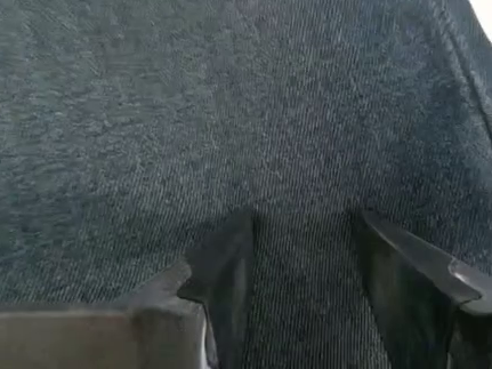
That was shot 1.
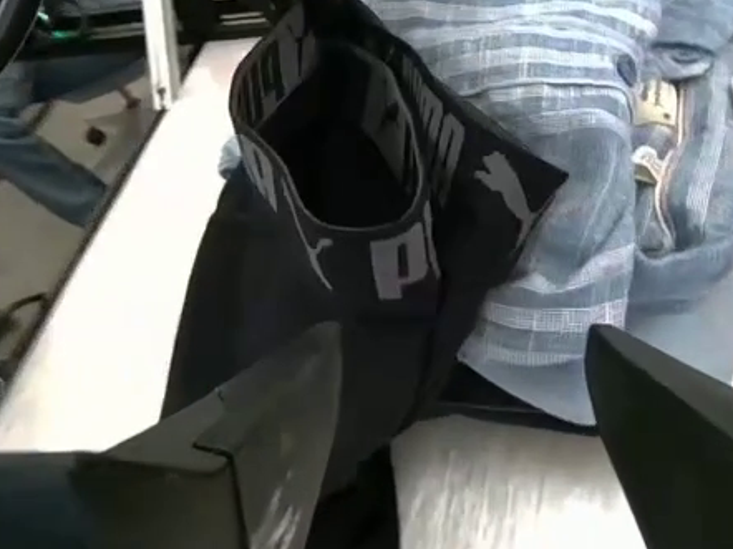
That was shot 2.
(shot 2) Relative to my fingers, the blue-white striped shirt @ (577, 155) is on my right.
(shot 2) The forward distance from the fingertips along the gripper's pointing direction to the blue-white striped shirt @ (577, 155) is 9 cm.
